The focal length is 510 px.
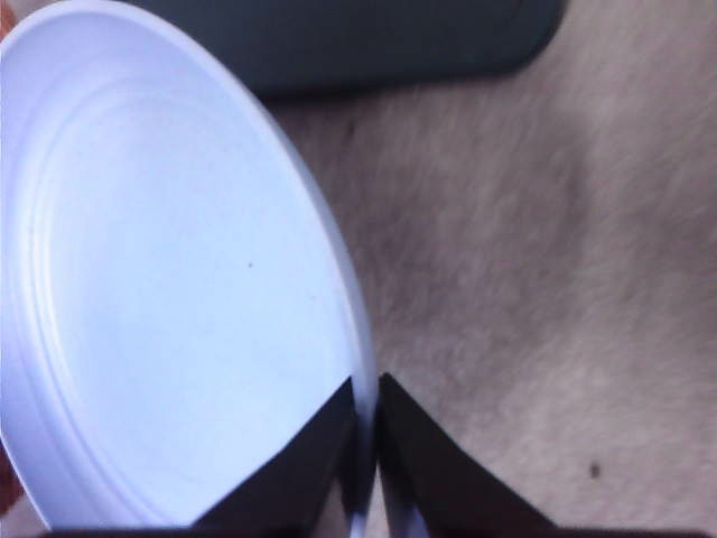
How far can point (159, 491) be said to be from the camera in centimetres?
19.2

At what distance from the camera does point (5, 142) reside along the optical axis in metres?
0.184

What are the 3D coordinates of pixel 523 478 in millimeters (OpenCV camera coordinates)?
(57, 77, 187)

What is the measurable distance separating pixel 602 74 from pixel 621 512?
5.99 inches

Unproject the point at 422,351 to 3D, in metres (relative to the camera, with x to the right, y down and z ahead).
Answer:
(0.022, 0.034, 0.208)

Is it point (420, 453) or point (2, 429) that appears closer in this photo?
point (420, 453)

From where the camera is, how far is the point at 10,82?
163 millimetres

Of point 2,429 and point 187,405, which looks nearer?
point 187,405

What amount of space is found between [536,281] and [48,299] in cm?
19.6

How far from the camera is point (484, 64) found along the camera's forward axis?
0.633 ft

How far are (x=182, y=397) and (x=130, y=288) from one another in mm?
44

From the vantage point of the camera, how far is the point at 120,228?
0.180 m

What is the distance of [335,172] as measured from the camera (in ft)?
0.758

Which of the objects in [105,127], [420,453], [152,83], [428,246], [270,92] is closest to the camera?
[420,453]

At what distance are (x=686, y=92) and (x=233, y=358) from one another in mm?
172

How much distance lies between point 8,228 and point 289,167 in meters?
0.169

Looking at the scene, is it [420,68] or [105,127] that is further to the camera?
[420,68]

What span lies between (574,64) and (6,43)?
0.186 m

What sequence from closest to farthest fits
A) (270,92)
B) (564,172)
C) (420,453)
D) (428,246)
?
(420,453) < (564,172) < (428,246) < (270,92)

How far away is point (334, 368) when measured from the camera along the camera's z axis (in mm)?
129

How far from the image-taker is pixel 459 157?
0.205 metres

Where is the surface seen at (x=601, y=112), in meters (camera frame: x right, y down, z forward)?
(0.083, -0.055, 0.181)

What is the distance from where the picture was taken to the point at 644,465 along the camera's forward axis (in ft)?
0.557
